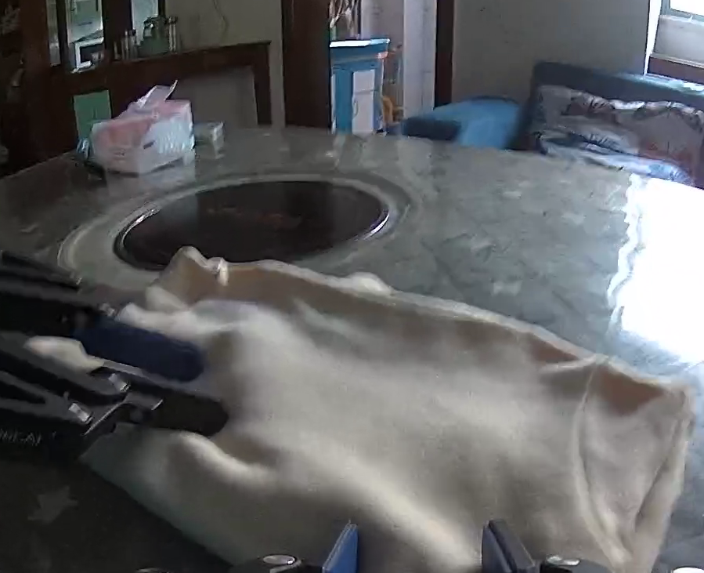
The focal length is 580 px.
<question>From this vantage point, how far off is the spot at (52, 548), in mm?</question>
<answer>180 mm</answer>
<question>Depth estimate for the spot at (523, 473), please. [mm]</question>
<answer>175 mm</answer>
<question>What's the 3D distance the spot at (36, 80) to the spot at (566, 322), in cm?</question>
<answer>451.1 cm</answer>
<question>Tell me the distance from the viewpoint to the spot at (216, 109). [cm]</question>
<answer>282.3 cm</answer>
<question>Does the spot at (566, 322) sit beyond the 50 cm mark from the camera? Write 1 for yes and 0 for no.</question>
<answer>0</answer>
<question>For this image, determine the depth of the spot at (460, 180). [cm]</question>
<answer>57.6 cm</answer>
